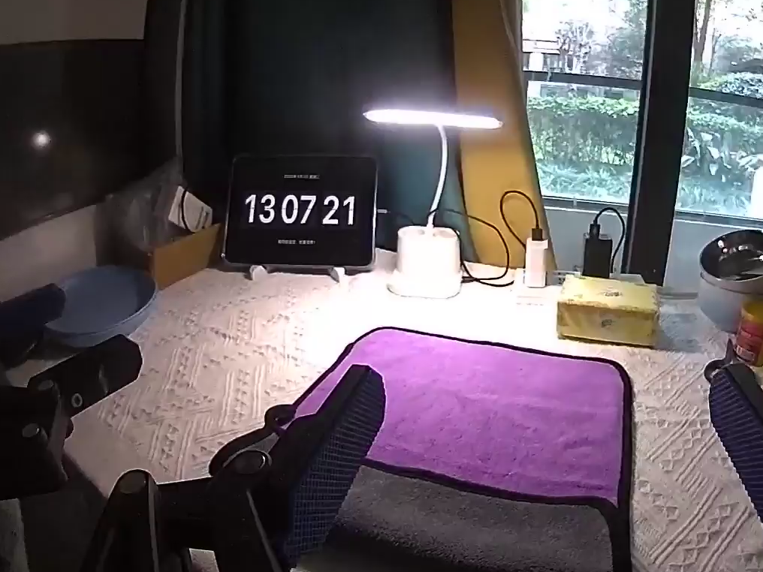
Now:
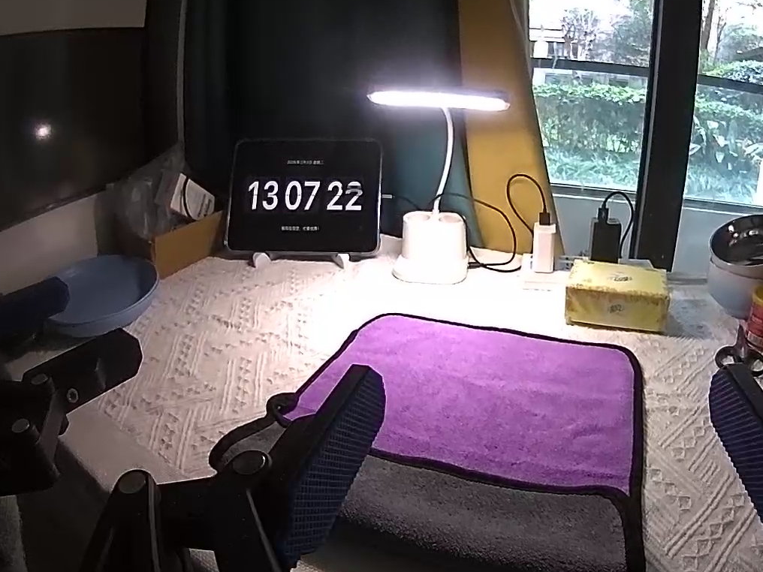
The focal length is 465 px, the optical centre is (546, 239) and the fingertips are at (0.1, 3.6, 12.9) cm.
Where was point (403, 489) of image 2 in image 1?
[398, 499]
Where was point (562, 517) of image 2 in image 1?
[552, 527]
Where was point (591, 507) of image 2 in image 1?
[580, 517]
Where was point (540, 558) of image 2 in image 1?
[530, 566]
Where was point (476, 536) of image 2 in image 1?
[469, 544]
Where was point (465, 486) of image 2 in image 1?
[458, 497]
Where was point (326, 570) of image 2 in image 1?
out of view
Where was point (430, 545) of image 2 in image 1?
[424, 553]
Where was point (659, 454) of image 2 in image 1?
[648, 466]
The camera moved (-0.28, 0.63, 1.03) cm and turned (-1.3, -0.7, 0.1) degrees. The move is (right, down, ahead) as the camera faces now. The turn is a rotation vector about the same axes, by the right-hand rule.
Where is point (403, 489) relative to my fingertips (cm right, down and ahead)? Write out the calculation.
In image 1: (398, 499)
Lens distortion: too large to triangulate
Estimated depth ≈ 26.9 cm
Right of the camera ≈ -9.7 cm
Down from the camera ≈ 16.9 cm
From the fingertips = (right, down, depth) - fingertips = (-9.7, 16.9, 26.9) - (0.1, 3.6, 12.9) = (-9.8, 13.3, 14.0) cm
Between the fingers? no
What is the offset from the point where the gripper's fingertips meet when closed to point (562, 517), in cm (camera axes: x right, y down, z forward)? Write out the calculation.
In image 1: (552, 527)
Lens distortion: too large to triangulate
Estimated depth ≈ 26.2 cm
Right of the camera ≈ 1.0 cm
Down from the camera ≈ 18.0 cm
From the fingertips = (right, down, depth) - fingertips = (1.0, 18.0, 26.2) - (0.1, 3.6, 12.9) = (0.9, 14.4, 13.3) cm
Between the fingers? no
